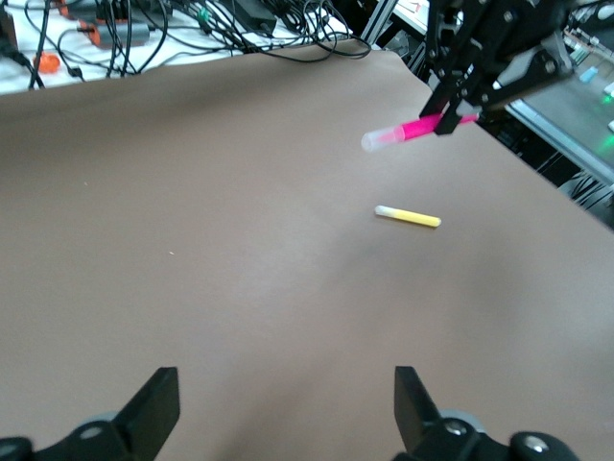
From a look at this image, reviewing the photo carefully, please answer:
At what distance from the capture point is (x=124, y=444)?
10.3 cm

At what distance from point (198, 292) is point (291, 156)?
0.315 metres

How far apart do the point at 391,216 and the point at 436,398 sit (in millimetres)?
301

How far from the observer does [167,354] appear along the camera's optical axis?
35.7 centimetres

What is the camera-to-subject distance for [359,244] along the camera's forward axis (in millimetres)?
569

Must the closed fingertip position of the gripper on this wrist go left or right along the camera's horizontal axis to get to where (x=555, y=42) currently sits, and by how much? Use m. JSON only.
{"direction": "right", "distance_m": 0.187}

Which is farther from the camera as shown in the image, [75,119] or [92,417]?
[75,119]

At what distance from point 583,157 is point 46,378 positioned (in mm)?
1917

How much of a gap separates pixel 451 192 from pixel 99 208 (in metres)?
0.657

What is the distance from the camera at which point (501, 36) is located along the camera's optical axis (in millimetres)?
291

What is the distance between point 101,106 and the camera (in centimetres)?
52.8

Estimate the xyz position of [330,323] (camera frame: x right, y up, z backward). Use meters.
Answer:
(0.025, -0.109, -0.457)

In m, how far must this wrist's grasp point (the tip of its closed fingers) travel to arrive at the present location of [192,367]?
0.231

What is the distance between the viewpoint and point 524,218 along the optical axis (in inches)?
33.76

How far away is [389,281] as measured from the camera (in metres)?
0.544

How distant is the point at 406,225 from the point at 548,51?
0.397m

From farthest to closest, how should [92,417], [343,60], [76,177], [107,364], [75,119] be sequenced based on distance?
[343,60] > [75,119] > [76,177] > [107,364] > [92,417]

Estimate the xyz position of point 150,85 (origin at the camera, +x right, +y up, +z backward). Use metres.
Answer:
(-0.260, 0.242, -0.601)

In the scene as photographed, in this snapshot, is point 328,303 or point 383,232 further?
point 383,232

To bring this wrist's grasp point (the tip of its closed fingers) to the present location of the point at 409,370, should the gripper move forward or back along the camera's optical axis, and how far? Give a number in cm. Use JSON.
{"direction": "back", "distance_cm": 2.0}

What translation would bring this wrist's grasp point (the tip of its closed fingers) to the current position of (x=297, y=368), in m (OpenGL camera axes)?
(-0.003, -0.083, -0.240)

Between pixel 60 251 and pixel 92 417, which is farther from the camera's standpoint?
pixel 60 251

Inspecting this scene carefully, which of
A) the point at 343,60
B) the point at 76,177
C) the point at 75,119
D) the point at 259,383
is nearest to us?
the point at 259,383

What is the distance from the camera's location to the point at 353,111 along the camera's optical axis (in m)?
0.838

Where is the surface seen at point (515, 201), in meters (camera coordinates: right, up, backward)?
(0.500, 0.081, -0.898)

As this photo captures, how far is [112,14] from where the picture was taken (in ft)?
2.073

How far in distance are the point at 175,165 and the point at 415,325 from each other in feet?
1.312
